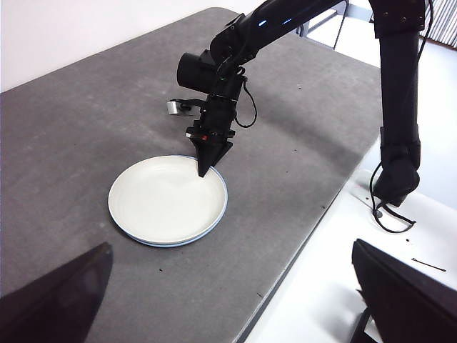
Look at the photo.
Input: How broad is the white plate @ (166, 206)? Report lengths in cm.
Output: roughly 20.8 cm
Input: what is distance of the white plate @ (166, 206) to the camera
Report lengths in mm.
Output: roughly 591 mm
